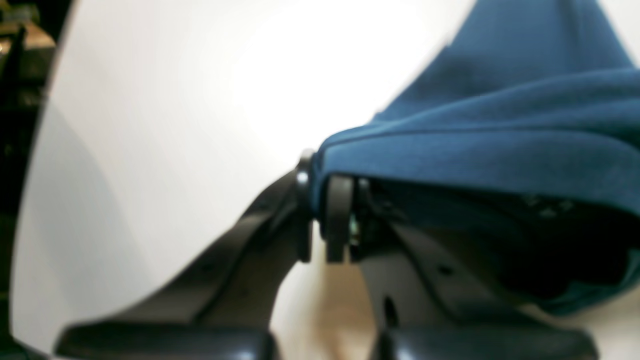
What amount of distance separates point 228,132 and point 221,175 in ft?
0.124

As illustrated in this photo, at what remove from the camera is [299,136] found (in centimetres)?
22.3

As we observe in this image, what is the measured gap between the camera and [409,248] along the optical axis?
0.068m

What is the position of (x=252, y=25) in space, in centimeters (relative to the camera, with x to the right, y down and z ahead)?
(-6.8, -14.7, 25.2)

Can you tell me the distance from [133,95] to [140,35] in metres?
0.064

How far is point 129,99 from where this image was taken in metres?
0.245

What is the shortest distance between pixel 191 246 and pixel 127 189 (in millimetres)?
78

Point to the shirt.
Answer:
[474, 150]

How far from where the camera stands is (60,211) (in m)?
0.227

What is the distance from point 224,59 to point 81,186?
165 mm

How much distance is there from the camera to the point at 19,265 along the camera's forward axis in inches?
8.67

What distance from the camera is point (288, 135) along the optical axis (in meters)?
0.224

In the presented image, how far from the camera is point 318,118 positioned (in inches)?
8.86

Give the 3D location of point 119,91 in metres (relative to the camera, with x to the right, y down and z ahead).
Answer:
(-0.189, -0.084, 0.248)

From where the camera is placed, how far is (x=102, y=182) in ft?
0.753
